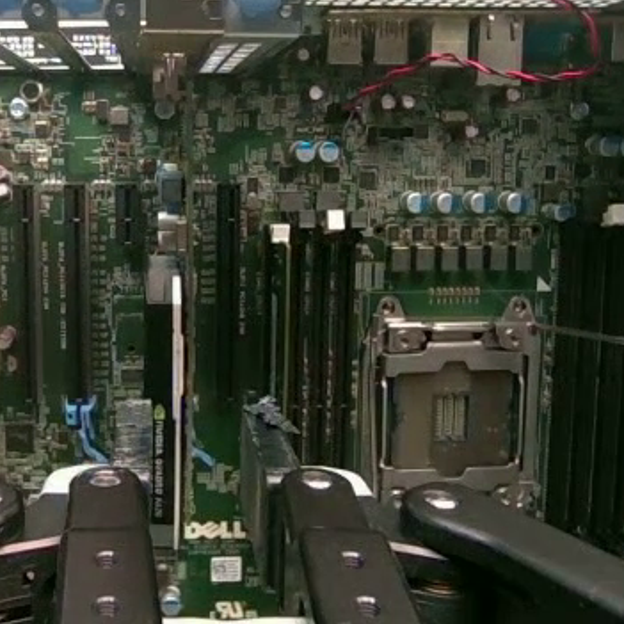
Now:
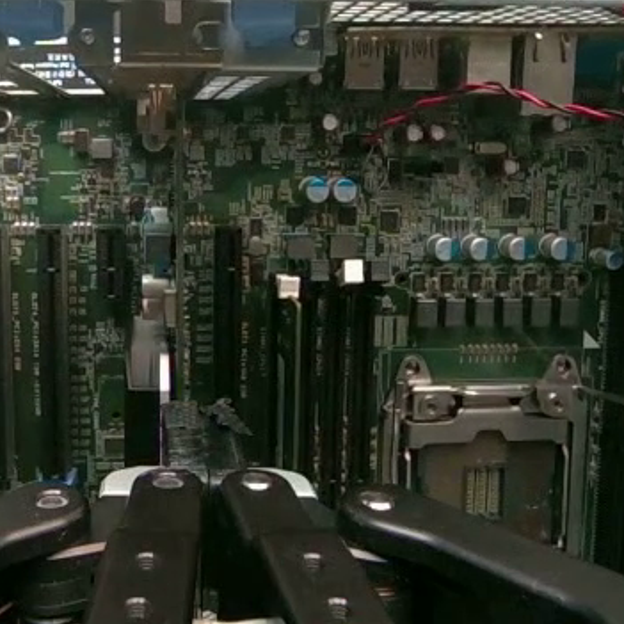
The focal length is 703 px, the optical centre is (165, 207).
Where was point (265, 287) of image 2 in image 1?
[260, 236]
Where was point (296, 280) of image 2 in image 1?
[286, 227]
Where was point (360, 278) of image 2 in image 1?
[342, 225]
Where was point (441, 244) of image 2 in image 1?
[412, 198]
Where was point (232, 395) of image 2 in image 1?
[231, 332]
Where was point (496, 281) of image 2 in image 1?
[461, 232]
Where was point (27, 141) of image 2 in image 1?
[55, 110]
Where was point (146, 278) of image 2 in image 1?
[161, 215]
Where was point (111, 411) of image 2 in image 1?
[126, 345]
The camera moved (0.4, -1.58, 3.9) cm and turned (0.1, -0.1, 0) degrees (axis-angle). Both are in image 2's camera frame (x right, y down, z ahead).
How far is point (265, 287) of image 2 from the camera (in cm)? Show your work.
Same point in image 1: (260, 236)
Lens distortion: small
Corrected for the turn = (260, 236) rotated by (-0.1, 0.1, 0) degrees = (261, 237)
Shift in y = 237 - 287 = -50 px
Pixels from centre = 237 - 207 = 30 px
Depth = (focal length · move down - pixels from centre · move ahead) / shift = (703 · (-1.58) - 30 · 3.9) / (-50) = (-1110.74 - 117) / (-50) = -1227.74 / (-50) = 24.6 cm
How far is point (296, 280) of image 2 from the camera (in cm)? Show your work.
Same point in image 1: (286, 227)
Lens distortion: small
Corrected for the turn = (286, 227) rotated by (-0.1, 0.1, 0) degrees = (287, 228)
Shift in y = 228 - 280 = -52 px
Pixels from centre = 228 - 207 = 21 px
Depth = (focal length · move down - pixels from centre · move ahead) / shift = (703 · (-1.58) - 21 · 3.9) / (-52) = (-1110.74 - 81.9) / (-52) = -1192.64 / (-52) = 22.9 cm
